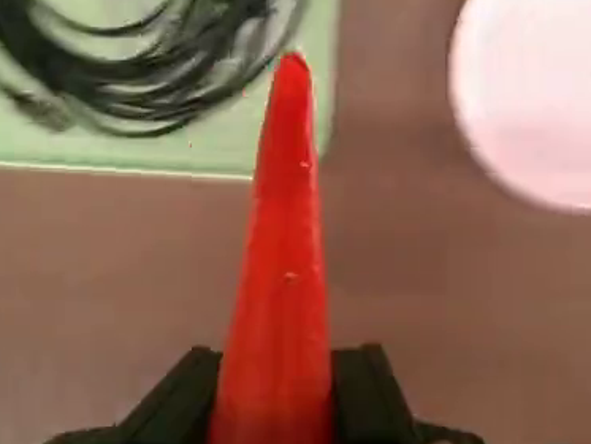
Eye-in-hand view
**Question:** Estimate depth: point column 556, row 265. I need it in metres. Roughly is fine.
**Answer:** It's roughly 0.41 m from the lens.

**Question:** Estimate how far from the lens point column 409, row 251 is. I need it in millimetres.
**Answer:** 413 mm.

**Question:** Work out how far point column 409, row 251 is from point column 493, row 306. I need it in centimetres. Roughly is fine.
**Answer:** It comes to 7 cm.

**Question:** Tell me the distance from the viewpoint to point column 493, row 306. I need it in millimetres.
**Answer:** About 422 mm.

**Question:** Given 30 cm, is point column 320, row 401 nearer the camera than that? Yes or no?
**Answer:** yes

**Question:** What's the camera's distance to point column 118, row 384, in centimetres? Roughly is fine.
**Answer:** Estimated at 45 cm.

